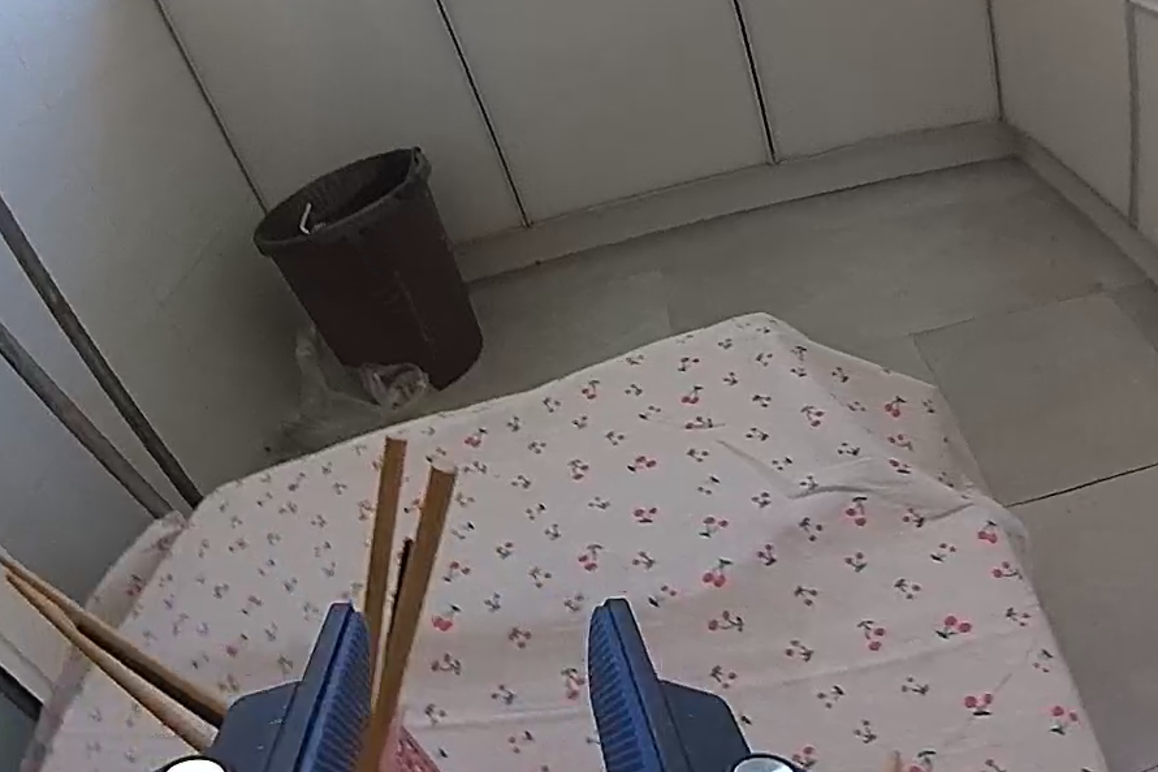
Question: What is the distance between the camera and the dark waste bin? No need to be exact. Say it as you would aloud.
Answer: nine hundred seventy-seven millimetres

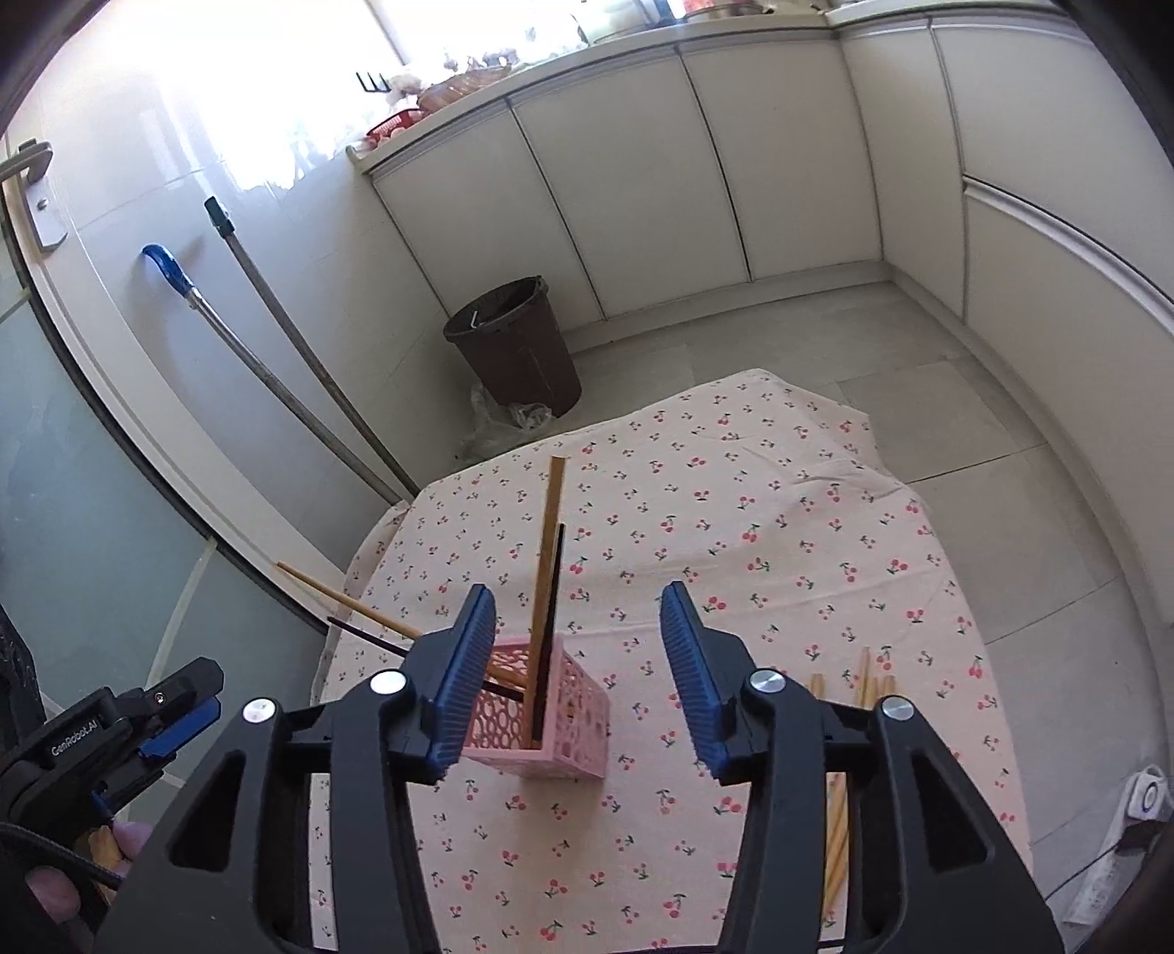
Question: What is the distance between the camera and the pink perforated holder? No need to be exact. Say it as you would aloud.
Answer: two hundred thirty-five millimetres

